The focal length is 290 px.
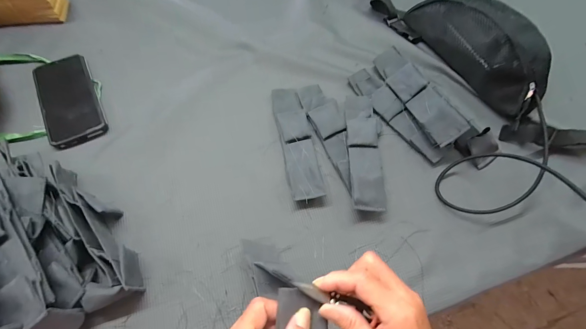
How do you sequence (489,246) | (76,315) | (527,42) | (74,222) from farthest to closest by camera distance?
(527,42), (489,246), (74,222), (76,315)

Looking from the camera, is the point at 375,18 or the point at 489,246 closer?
the point at 489,246

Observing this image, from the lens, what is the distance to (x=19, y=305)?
0.881ft

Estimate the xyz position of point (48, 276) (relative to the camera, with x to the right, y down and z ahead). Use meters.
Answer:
(-0.258, 0.118, 0.301)

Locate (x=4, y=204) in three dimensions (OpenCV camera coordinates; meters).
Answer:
(-0.315, 0.043, 0.312)

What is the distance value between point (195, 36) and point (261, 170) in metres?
0.31

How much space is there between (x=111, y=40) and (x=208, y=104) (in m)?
0.24

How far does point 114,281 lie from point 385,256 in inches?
12.72

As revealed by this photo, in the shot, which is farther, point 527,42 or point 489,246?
point 527,42

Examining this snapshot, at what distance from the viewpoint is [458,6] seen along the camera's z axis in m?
0.53

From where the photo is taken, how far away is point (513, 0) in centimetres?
91.1

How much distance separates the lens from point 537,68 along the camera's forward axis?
1.512ft

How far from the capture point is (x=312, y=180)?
0.40 meters

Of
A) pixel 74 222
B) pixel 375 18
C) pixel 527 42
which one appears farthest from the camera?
pixel 375 18

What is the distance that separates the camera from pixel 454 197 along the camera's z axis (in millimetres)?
422

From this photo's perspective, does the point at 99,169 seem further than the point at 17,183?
Yes

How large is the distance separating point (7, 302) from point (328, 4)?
671 millimetres

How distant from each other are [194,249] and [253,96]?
258 millimetres

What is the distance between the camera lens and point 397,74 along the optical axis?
489 mm

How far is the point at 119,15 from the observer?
559 mm

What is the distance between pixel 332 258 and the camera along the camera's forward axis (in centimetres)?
37.4

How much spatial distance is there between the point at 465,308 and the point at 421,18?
3.579 ft

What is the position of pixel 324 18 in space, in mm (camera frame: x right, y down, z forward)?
(65, -296, 580)
